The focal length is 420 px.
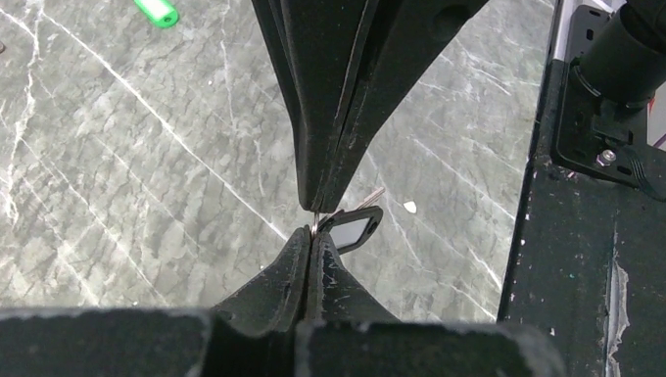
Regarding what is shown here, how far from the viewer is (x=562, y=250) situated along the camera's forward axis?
0.943 feet

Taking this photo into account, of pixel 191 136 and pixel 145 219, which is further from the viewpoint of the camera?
pixel 191 136

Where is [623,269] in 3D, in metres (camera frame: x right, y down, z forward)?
(0.194, 0.054, 0.281)

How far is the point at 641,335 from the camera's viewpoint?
260mm

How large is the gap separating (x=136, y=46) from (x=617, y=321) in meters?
0.401

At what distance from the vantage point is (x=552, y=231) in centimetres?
29.4

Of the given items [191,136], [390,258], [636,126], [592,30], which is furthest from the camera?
[592,30]

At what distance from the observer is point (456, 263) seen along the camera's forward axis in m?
0.277

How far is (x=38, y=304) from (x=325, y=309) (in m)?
0.236

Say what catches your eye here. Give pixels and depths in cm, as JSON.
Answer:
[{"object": "black-rimmed key", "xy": [350, 229], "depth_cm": 17.0}, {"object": "black base rail", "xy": [594, 276], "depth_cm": 28.0}]

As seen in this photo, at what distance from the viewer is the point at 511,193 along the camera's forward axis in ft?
1.011

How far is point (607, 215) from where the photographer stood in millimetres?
303

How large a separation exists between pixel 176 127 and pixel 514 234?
0.254 meters

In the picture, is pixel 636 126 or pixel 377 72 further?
pixel 636 126

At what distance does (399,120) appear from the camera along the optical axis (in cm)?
33.1

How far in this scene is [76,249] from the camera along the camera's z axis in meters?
0.257

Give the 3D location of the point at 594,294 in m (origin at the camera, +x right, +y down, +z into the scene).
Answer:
(0.170, 0.069, 0.274)

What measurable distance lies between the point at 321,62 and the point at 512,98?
1.005ft
